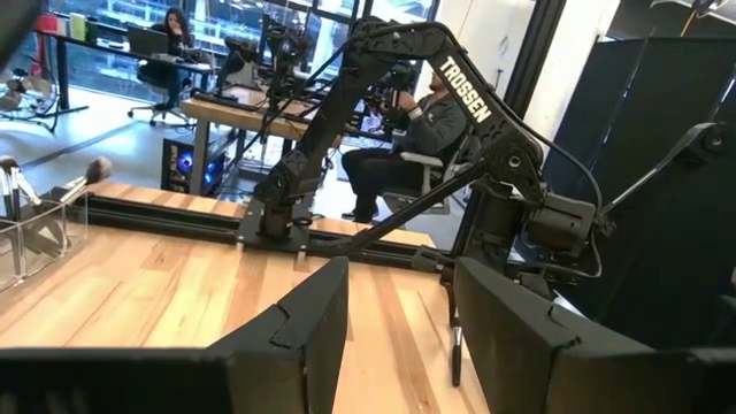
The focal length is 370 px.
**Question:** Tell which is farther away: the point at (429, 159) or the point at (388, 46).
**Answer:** the point at (429, 159)

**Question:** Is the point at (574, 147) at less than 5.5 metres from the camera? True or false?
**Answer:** true

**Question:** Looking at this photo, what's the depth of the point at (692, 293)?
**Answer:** approximately 1.78 metres

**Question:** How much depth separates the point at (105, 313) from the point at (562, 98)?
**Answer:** approximately 3.19 metres

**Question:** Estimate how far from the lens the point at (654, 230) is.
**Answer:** approximately 2.01 metres

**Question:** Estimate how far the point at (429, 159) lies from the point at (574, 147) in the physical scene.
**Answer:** approximately 1.42 metres

